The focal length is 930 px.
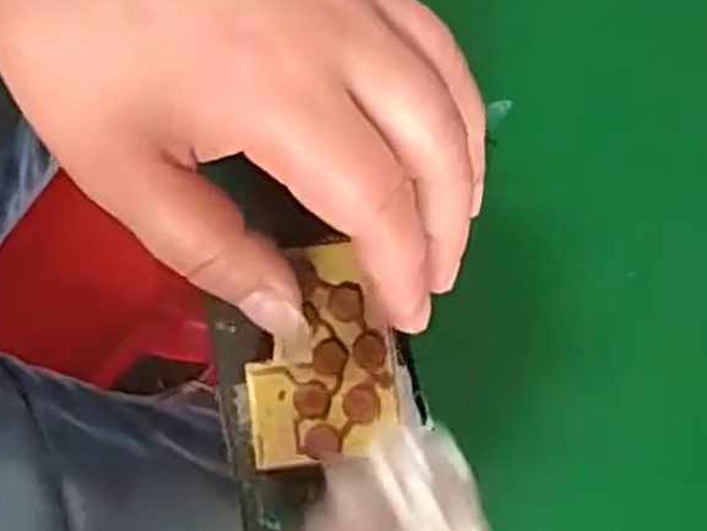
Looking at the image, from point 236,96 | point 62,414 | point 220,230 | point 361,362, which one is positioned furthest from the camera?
point 62,414

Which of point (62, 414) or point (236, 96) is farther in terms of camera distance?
point (62, 414)

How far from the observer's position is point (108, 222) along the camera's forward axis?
1.847ft

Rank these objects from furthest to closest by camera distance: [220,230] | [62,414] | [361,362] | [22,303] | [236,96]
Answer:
[22,303] → [62,414] → [361,362] → [220,230] → [236,96]

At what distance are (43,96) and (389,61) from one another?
0.245 ft

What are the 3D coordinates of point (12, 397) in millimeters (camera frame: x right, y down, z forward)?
(-166, 65, 450)

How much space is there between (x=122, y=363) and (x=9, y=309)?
0.254ft

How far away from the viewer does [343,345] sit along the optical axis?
234 mm

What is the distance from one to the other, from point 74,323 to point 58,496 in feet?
0.586

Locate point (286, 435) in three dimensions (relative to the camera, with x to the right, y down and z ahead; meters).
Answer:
(-0.017, 0.042, 0.229)

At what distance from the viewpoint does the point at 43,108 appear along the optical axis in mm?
198

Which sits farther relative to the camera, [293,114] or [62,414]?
[62,414]

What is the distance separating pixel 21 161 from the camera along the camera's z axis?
18.69 inches

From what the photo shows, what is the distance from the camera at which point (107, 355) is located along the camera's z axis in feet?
1.920

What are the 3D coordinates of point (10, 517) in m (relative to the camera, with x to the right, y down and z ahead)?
(-0.151, 0.111, 0.408)

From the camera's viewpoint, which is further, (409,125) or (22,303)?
(22,303)

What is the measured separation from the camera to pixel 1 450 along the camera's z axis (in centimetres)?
42.8

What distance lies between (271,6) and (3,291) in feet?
1.431

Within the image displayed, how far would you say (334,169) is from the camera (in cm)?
19.3

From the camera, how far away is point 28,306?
1.877 ft

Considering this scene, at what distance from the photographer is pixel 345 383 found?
0.760 feet

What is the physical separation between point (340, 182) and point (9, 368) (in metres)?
0.336

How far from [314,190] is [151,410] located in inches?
12.07
